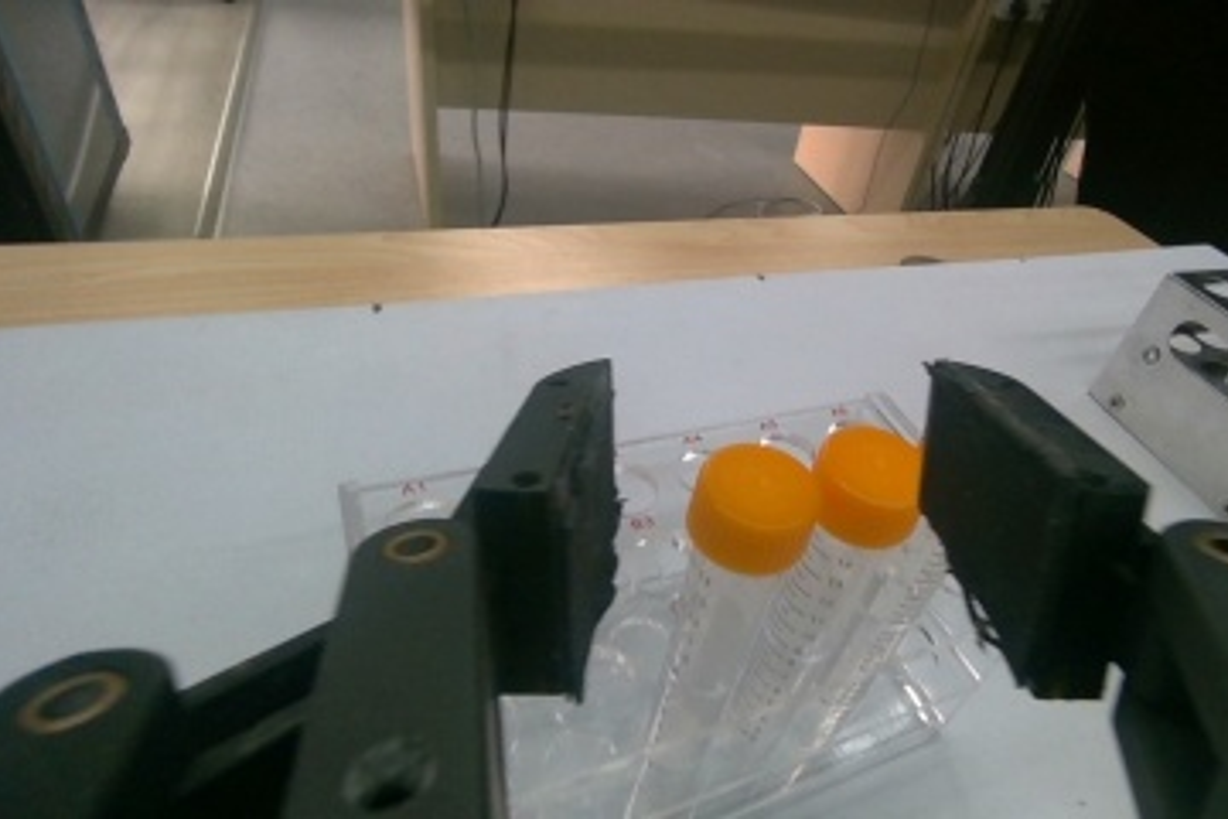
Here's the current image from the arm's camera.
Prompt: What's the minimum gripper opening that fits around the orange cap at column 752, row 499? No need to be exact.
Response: About 2 centimetres

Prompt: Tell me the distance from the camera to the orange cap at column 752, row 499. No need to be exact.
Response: About 12 centimetres

